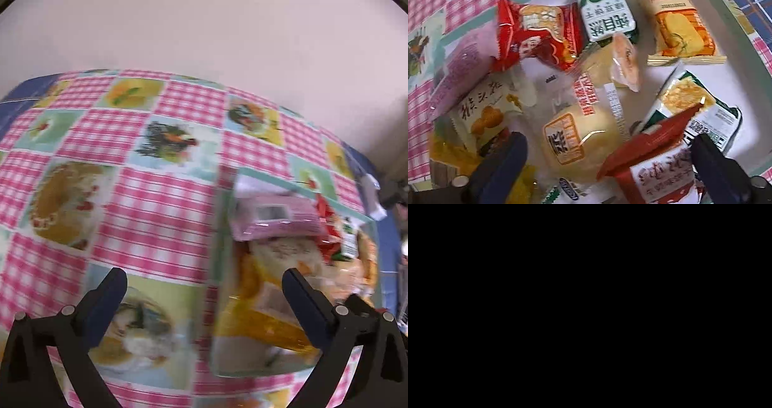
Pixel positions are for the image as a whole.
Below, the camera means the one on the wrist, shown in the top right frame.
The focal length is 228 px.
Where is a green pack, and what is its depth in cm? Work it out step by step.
Position in the image: (607, 18)
Endpoints: (581, 19), (628, 3)
Size in the image = sqrt((628 - 581)^2 + (19 - 3)^2) = 50 px
True size ≈ 4.3 cm
Depth = focal length * true size / size in the image = 228 * 4.3 / 50 = 19.6 cm
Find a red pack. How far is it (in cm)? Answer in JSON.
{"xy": [540, 36], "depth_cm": 16.7}
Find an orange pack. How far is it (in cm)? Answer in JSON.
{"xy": [681, 25], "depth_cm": 16.1}
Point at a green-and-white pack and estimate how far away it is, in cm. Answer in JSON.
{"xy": [711, 117], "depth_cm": 13.2}
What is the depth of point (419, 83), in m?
0.238
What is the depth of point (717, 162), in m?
0.079
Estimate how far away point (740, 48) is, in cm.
17.3
